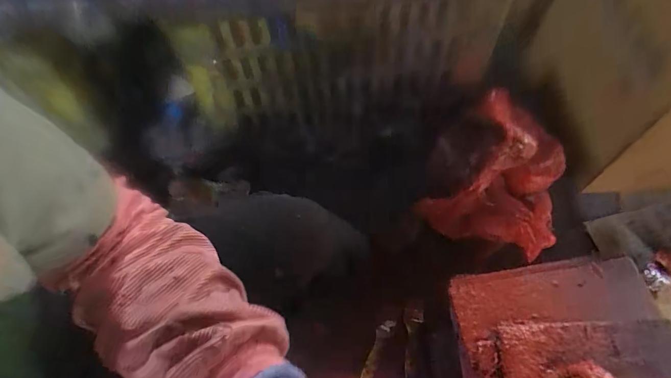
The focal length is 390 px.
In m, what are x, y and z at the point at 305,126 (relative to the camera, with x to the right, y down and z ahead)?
(-0.060, -0.125, 0.787)

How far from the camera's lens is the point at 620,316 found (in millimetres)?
446

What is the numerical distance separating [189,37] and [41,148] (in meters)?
0.370

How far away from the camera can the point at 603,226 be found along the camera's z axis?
0.786 m

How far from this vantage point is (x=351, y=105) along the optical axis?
74.0 cm

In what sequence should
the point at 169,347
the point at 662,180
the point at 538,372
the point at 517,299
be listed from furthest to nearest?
the point at 662,180, the point at 517,299, the point at 538,372, the point at 169,347

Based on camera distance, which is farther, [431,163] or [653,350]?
[431,163]

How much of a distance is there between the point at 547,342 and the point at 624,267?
151 millimetres

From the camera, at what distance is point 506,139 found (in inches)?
22.10

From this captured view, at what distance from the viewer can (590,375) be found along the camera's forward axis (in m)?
0.333

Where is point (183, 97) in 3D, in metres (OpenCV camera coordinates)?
(-0.305, -0.184, 0.793)

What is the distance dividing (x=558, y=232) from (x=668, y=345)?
35.8 cm

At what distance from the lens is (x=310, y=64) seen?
63.6 centimetres

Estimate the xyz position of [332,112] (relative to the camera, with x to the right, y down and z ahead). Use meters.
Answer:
(-0.005, -0.149, 0.769)

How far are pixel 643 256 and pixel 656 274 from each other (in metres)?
0.040

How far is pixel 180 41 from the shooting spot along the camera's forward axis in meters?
0.578

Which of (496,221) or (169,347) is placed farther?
(496,221)

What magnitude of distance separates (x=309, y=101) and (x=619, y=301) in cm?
55.7

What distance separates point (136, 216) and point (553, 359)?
434mm

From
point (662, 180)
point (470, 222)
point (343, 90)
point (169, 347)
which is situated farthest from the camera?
point (662, 180)

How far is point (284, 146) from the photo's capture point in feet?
2.693

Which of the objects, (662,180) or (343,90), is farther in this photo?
(662,180)

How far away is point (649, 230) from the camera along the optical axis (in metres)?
0.776
